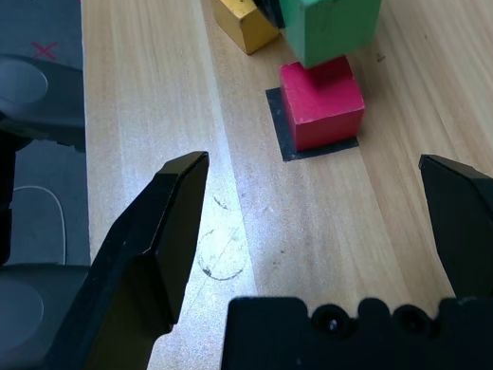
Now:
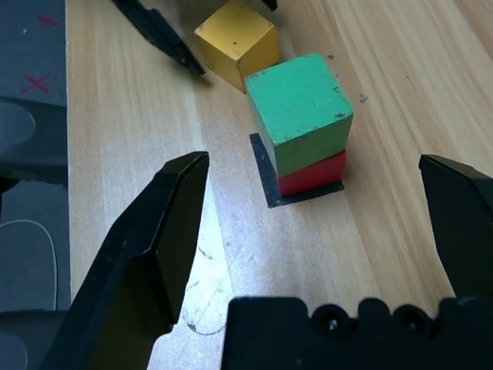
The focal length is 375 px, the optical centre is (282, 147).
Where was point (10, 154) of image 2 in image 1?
[24, 111]
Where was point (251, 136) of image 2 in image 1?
[267, 91]
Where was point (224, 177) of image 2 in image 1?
[239, 131]
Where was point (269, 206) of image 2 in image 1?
[284, 160]
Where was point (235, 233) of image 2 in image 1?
[250, 185]
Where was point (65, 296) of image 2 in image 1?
[76, 258]
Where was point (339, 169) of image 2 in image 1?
[355, 125]
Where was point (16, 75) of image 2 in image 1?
[24, 42]
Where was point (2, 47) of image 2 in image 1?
[9, 13]
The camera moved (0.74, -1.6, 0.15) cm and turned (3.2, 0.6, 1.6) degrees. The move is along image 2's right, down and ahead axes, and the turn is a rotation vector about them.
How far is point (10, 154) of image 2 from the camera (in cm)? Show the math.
Same point in image 1: (24, 111)
Lens distortion: small
With the camera's turn undone = (24, 111) rotated by (-3.2, -0.6, -1.6) degrees = (18, 139)
Disparity in y = 139 - 154 = -15 px
Pixels from centre = 139 - 147 = -8 px
Depth = (focal length * move down - pixels from centre * move ahead) / disparity = (375 * (-1.6) - (-8) * 0.15) / (-15) = (-600 - (-1.2)) / (-15) = -598.8 / (-15) = 39.9 cm
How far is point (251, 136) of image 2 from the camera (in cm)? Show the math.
Same point in image 1: (267, 91)
Lens distortion: small
With the camera's turn undone = (267, 91) rotated by (-3.2, -0.6, -1.6) degrees = (262, 113)
Disparity in y = 113 - 136 = -23 px
Pixels from centre = 113 - 147 = -34 px
Depth = (focal length * move down - pixels from centre * move ahead) / disparity = (375 * (-1.6) - (-34) * 0.15) / (-23) = (-600 - (-5.1)) / (-23) = -594.9 / (-23) = 25.9 cm
